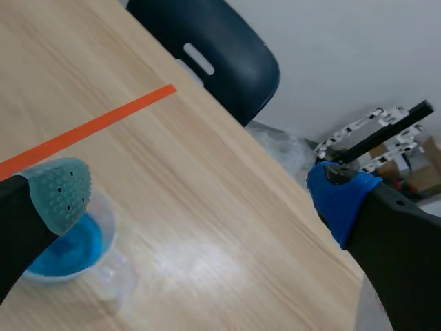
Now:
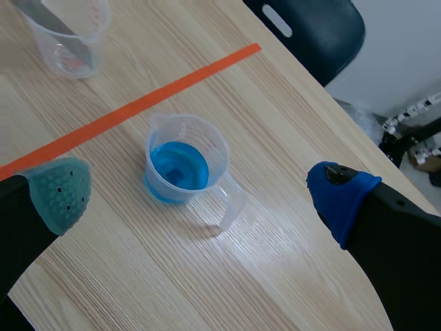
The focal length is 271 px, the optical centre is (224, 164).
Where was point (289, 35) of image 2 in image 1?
[211, 73]
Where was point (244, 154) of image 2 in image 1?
[153, 207]
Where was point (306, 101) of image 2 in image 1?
[224, 143]
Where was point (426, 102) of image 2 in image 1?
[348, 128]
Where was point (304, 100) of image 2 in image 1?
[222, 142]
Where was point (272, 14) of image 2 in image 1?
[194, 52]
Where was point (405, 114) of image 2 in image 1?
[332, 140]
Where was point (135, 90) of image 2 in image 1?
[16, 144]
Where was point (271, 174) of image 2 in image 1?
[183, 228]
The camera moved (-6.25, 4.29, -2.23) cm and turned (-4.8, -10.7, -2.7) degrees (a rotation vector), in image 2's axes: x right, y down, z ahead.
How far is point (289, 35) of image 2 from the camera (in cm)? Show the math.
In image 1: (211, 73)
Lens distortion: small
With the camera's turn undone = (211, 73) rotated by (4.8, 10.7, 2.7) degrees = (267, 46)
Parallax in x = 267 − 289 = -22 px
Pixels from centre = 267 − 224 = 43 px
Depth = (focal length × move right − pixels from centre × move ahead) ÷ parallax = (271 × (-6.25) − 43 × (-2.23)) ÷ (-22) = (-1693.75 − (-95.89)) ÷ (-22) = -1597.86 ÷ (-22) = 72.6 cm
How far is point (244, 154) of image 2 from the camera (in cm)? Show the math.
In image 1: (153, 207)
Lens distortion: small
With the camera's turn undone = (153, 207) rotated by (4.8, 10.7, 2.7) degrees = (204, 181)
Parallax in x = 204 − 244 = -40 px
Pixels from centre = 204 − 224 = -20 px
Depth = (focal length × move right − pixels from centre × move ahead) ÷ parallax = (271 × (-6.25) − (-20) × (-2.23)) ÷ (-40) = (-1693.75 − 44.6) ÷ (-40) = -1738.35 ÷ (-40) = 43.5 cm
